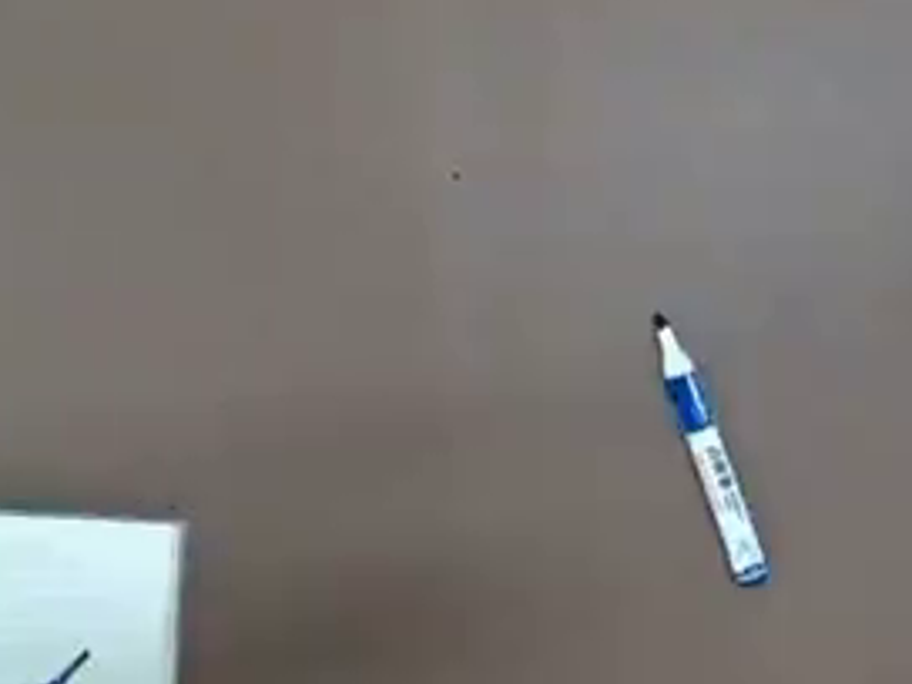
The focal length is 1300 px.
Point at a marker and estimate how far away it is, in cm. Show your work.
Location: (689, 400)
Opposite edges: (659, 313), (754, 585)
Span in pixels = √((754 - 659)² + (585 - 313)²) = 288 px
True span ≈ 13.8 cm
Distance from the camera = focal length × true span / span in pixels = 1300 × 13.8 / 288 = 62.3 cm
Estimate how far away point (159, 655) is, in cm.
61.2
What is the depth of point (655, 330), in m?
0.618
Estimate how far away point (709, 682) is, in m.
0.630
